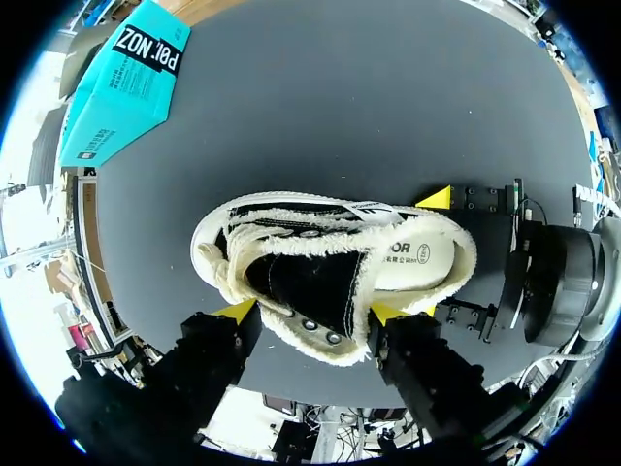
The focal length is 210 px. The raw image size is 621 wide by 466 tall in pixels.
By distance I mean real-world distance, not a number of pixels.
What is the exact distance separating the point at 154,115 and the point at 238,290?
28.3 centimetres

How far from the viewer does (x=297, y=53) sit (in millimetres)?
176

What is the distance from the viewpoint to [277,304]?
0.119 metres

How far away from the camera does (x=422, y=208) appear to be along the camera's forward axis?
0.163 meters

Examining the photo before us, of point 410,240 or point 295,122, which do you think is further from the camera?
point 295,122

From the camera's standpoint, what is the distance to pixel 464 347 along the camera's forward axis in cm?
17.6

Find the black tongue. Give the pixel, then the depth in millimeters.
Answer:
(310,282), 110 millimeters

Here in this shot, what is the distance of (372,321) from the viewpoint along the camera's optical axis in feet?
0.294

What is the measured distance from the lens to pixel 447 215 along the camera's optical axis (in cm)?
15.6

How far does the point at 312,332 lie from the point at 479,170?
0.217 meters

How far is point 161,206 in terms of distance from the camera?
24.1 cm

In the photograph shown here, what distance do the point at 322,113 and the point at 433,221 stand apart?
14.4 cm

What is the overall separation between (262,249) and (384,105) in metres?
0.175

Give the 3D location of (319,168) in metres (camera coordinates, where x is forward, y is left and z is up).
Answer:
(0.190, -0.007, 0.057)

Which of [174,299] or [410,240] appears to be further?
[174,299]

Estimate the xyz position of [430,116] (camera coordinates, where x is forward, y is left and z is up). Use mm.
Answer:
(159, -119, 113)

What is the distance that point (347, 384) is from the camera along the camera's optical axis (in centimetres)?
21.7

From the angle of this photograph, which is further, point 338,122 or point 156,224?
point 156,224
